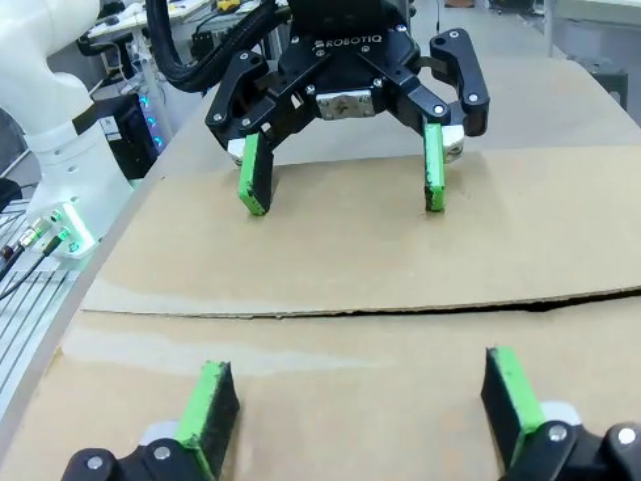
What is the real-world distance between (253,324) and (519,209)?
0.136 metres

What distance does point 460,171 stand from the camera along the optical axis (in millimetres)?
249

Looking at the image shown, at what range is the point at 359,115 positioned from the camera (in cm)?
25.8

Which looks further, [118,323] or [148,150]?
[148,150]

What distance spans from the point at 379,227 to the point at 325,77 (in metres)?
0.094

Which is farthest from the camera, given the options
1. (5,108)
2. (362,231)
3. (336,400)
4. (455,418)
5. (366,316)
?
(5,108)

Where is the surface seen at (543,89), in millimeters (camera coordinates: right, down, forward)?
(300, -203, 572)

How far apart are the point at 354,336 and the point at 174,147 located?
0.464 m

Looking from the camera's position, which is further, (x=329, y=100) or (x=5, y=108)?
(x=5, y=108)

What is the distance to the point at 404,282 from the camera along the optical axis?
7.65 inches

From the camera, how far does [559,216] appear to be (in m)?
0.208

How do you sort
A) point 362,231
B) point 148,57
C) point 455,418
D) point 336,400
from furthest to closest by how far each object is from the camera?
point 148,57 → point 362,231 → point 336,400 → point 455,418

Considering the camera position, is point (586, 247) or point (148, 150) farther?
point (148, 150)

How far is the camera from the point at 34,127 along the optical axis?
53.7 centimetres

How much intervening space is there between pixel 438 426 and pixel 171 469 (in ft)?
0.254

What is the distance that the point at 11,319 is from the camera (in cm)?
57.8

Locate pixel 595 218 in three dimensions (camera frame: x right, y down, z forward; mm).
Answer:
(133, -10, 203)

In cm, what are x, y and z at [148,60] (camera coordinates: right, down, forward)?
(-76.4, -78.6, 190.6)

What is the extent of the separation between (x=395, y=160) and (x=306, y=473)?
0.614ft

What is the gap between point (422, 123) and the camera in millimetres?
234

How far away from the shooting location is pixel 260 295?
0.202m

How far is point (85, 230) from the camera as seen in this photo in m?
0.624

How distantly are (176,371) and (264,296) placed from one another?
0.052 m
